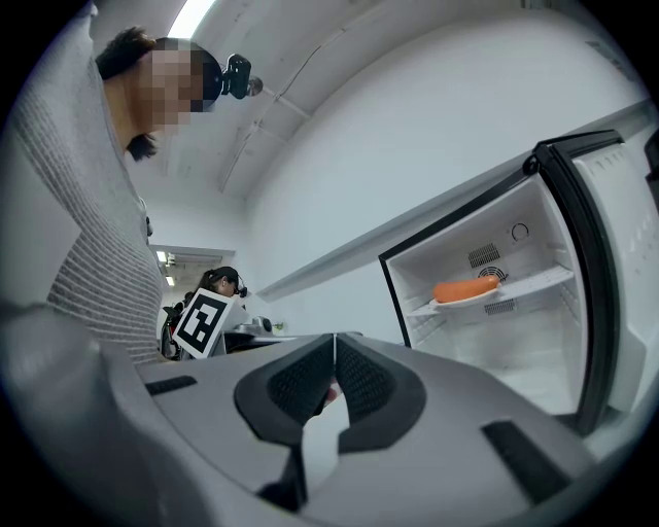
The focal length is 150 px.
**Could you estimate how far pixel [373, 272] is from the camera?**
1.12m

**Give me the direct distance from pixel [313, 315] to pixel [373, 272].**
0.76m

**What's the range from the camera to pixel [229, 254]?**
2.38m

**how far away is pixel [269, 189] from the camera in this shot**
2.12m

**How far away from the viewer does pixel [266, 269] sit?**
2.00m

